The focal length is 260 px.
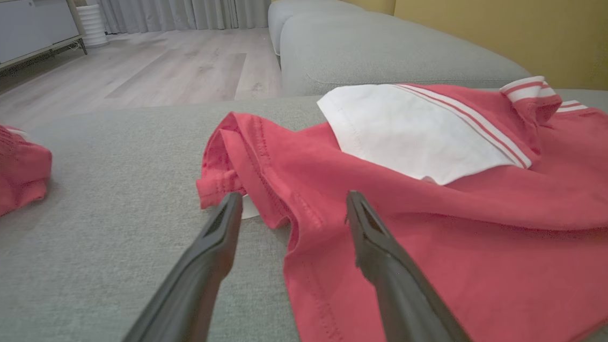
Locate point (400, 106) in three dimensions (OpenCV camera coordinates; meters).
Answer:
(0.079, -0.053, 0.219)

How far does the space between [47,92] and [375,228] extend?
6.974ft

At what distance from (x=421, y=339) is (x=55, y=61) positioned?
121.22 inches

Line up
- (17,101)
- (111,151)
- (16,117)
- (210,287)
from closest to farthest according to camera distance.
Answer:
(210,287)
(111,151)
(16,117)
(17,101)

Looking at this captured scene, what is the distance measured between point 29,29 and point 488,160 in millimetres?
2666

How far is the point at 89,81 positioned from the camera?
1609mm

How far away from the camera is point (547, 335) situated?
118mm

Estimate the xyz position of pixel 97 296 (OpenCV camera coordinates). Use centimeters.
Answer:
(-11.0, 6.7, 13.1)

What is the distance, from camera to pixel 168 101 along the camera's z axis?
1.34 meters

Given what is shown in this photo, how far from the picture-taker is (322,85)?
0.56 meters

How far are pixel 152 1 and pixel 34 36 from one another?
5.383ft

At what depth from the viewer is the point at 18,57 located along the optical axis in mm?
1560

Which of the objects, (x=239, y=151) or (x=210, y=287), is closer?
(x=210, y=287)

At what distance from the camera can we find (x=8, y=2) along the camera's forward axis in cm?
147.8

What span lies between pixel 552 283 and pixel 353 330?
11.1 cm

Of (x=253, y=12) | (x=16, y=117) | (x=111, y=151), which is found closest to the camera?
(x=111, y=151)

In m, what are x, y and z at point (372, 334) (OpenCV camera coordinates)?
(0.031, 0.075, 0.117)

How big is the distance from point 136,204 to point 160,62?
2223 mm

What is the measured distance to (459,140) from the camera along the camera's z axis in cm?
19.7

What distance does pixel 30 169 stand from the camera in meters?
0.18

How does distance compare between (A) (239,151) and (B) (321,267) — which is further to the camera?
(A) (239,151)

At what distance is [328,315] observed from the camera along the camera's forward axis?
0.12 m

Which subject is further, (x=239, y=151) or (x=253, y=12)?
(x=253, y=12)
